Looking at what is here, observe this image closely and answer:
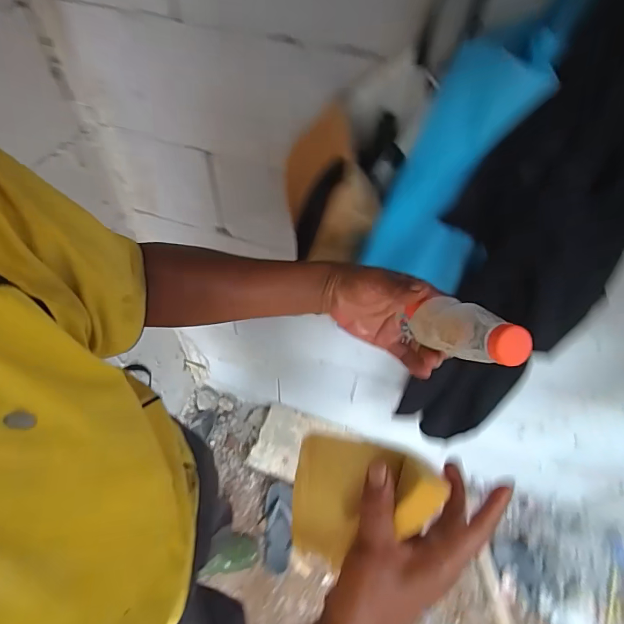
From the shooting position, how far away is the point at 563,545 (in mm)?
1234

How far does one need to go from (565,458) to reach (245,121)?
1171mm

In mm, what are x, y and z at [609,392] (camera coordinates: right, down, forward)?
(637, 173, 850)

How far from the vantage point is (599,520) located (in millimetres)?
1313

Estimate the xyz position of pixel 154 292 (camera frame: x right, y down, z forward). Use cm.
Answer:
(-16.9, -2.0, 42.7)

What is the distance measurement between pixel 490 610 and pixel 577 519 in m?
0.44

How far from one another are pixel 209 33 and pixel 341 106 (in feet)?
0.74

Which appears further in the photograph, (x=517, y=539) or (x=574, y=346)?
(x=517, y=539)

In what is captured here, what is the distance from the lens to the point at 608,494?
1.20 metres

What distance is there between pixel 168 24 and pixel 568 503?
1.65 metres

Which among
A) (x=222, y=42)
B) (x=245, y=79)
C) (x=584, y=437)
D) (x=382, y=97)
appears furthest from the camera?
(x=584, y=437)

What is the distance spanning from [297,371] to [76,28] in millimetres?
934

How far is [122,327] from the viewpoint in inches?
13.67

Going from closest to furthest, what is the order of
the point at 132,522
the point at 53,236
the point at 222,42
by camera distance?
the point at 53,236 < the point at 132,522 < the point at 222,42

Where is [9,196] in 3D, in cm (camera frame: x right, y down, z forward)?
(-16.1, -6.2, 21.2)

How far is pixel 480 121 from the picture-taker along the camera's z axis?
0.39 m

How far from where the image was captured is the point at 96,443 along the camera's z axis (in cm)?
23.6

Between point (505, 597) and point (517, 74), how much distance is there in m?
1.36

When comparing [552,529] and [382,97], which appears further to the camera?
[552,529]

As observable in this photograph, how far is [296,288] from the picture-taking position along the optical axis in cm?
43.6

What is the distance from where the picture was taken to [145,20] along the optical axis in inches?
22.64

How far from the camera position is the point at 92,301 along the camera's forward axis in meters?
0.29

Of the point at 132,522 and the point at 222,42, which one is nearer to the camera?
the point at 132,522
